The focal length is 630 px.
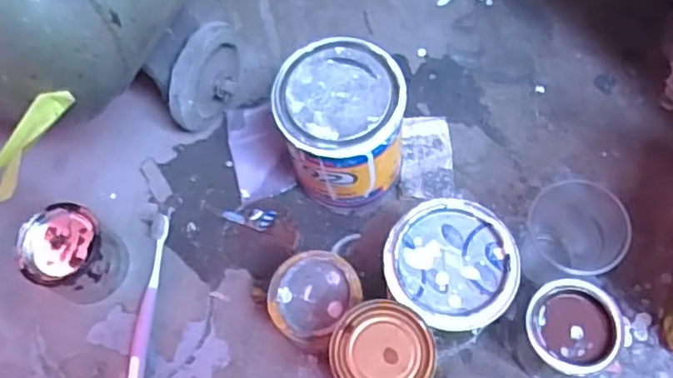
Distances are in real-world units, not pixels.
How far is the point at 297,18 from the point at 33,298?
0.395 meters

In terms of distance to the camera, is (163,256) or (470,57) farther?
(470,57)

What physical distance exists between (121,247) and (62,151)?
133mm

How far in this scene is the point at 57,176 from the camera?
2.100 ft

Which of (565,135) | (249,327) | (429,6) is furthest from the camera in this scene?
(429,6)

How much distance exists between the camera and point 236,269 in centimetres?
59.7

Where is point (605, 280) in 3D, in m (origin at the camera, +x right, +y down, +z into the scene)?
(0.245, 0.083, 0.572)

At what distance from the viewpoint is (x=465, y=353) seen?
55.7cm

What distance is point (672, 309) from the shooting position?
556 millimetres

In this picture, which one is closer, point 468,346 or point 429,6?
point 468,346

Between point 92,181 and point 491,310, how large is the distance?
413mm

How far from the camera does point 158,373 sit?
561 mm

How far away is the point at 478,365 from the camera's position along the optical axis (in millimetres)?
554

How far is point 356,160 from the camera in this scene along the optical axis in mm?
502

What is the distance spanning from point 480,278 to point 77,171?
0.419 meters

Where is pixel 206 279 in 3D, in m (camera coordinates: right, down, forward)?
(-0.122, 0.085, 0.594)

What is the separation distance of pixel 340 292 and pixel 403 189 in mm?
142

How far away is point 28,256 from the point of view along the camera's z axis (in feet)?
1.769

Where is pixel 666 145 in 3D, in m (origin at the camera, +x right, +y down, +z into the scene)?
(0.329, -0.044, 0.627)

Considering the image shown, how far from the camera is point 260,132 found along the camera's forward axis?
0.640 metres

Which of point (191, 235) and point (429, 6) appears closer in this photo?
point (191, 235)

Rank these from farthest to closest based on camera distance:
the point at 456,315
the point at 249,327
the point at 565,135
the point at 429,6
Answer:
the point at 429,6 > the point at 565,135 > the point at 249,327 > the point at 456,315

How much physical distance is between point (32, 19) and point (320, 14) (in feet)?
1.368
